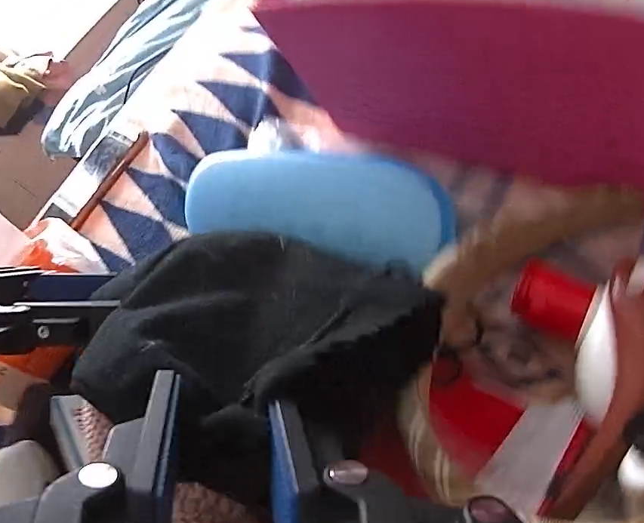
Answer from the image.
Length of the straight line joining the red-capped bottle seen at x=554, y=295 and the black cloth seen at x=260, y=310, in centimeters? 10.6
what depth is the red-capped bottle seen at x=554, y=295 at
Use centimeters. 15.4
Work out how far the surface at x=593, y=387 is from the camera's viewpoint. Use centimeters. 13.4
Can you tell how far the surface at x=299, y=300 is from the camera, in centimeters? 15.1
